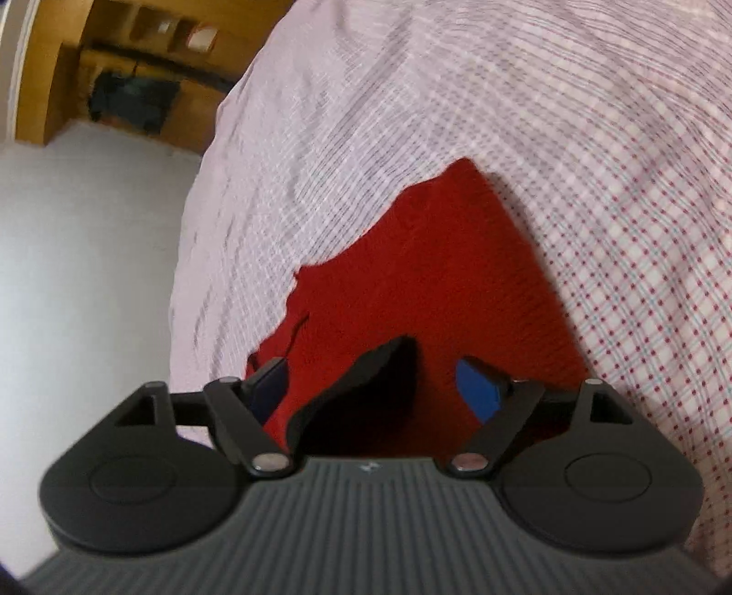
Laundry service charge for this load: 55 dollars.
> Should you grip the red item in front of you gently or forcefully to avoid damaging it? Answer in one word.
Gently
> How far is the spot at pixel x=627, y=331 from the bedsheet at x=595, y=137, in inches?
3.4 in
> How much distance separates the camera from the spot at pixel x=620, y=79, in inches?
4.3 in
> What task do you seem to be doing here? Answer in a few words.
Folding or handling cloth
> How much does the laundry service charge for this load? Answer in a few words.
55 dollars
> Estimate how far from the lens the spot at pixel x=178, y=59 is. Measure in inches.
82.6 in
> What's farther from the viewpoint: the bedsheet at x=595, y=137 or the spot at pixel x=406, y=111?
the spot at pixel x=406, y=111
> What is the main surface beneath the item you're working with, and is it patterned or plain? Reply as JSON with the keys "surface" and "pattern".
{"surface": "light-colored fabric sheet", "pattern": "patterned"}
